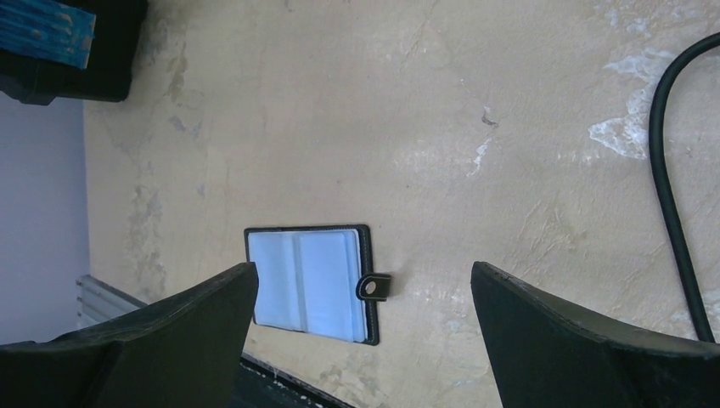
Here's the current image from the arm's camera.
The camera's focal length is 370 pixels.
Give me the range from the camera to the point at (600, 332).
[A] 76 millimetres
[B] 40 millimetres
[C] 144 millimetres
[D] 21 millimetres
Answer:
A
Give me the range from the camera to the point at (546, 332).
[A] 154 millimetres
[B] 86 millimetres
[C] 278 millimetres
Answer:
B
Give me the range from the camera to the point at (421, 174).
[A] 189 millimetres
[B] 282 millimetres
[C] 626 millimetres
[D] 420 millimetres
Answer:
B
